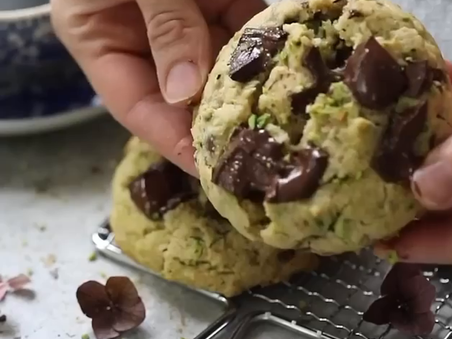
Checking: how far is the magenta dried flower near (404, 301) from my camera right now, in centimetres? About 51 cm
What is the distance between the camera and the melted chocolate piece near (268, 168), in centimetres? About 46 cm
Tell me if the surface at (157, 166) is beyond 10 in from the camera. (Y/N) Y
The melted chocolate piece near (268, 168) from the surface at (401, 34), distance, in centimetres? About 6 cm
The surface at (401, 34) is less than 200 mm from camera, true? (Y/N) N
